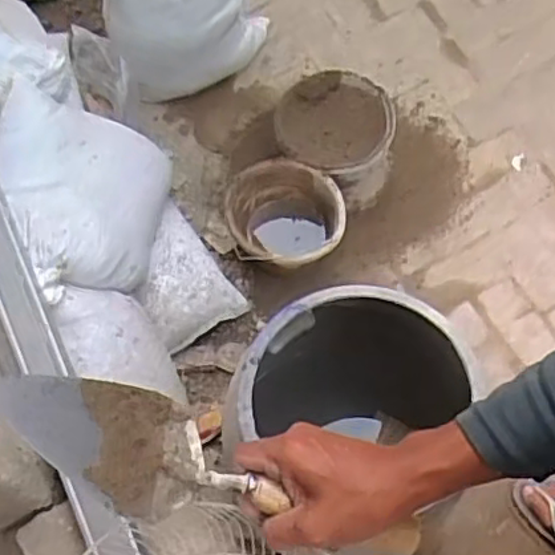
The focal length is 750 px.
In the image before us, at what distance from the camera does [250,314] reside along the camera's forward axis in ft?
5.086

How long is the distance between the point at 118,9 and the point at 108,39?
12.3cm

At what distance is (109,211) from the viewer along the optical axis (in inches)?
52.71

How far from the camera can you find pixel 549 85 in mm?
1712

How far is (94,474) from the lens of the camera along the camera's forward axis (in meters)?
0.483

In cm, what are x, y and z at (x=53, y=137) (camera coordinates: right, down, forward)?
(-40.9, -24.9, 140.0)

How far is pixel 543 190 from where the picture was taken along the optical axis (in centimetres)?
160.0

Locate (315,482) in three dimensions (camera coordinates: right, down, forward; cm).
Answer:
(2.4, 13.4, 47.1)

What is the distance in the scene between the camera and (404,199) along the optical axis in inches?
63.67

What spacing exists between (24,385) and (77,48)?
1407 millimetres

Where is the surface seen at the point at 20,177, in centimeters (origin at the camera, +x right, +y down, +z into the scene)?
(-45.3, -17.0, 133.9)

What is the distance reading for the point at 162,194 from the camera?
152.2 cm

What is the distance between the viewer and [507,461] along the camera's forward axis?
45.6 centimetres

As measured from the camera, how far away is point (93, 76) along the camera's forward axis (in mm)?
1744
